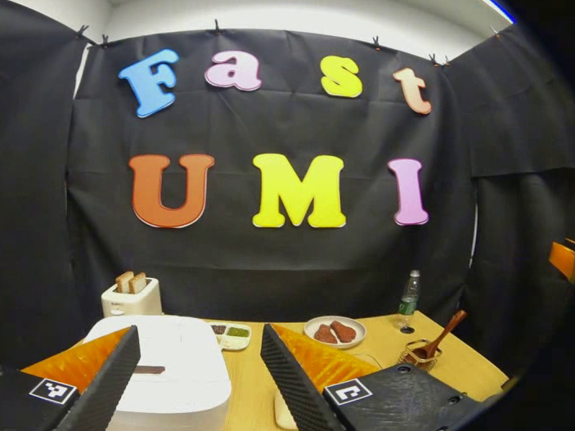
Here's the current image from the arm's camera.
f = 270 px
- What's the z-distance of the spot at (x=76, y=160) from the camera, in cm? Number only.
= 71.3
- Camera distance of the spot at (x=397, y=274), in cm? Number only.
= 96.4
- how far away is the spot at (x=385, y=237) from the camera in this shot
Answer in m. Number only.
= 0.939
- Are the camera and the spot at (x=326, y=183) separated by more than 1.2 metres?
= no
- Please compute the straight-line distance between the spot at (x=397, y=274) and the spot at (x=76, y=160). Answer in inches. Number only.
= 52.6
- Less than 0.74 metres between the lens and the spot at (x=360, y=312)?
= no
